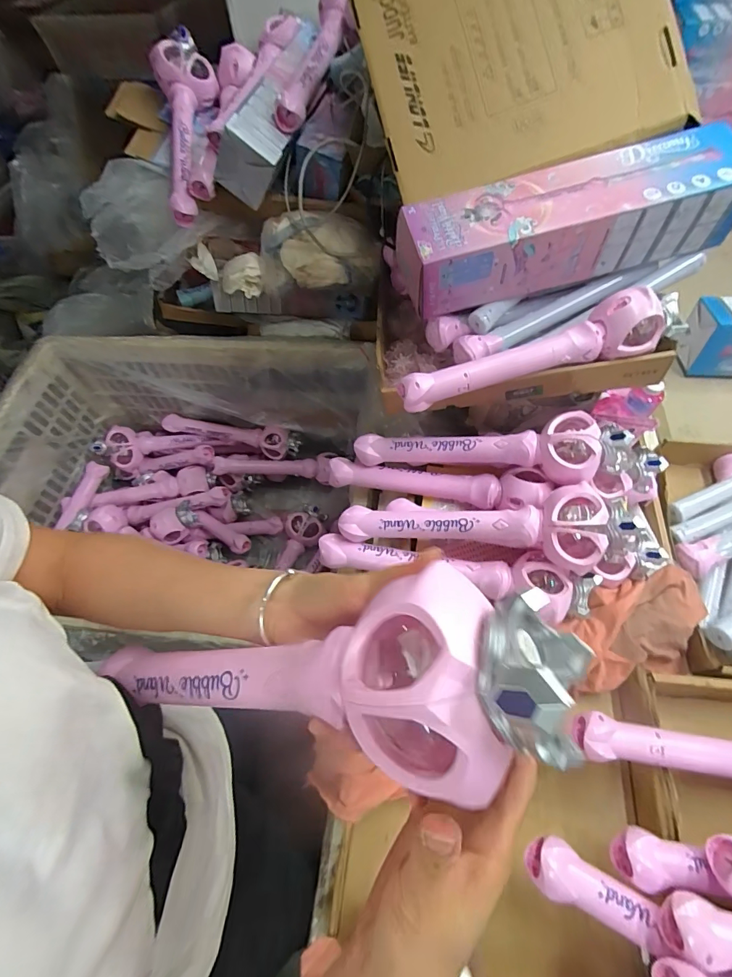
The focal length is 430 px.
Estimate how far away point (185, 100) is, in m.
0.74
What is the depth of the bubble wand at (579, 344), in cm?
53.8
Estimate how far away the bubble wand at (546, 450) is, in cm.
60.4
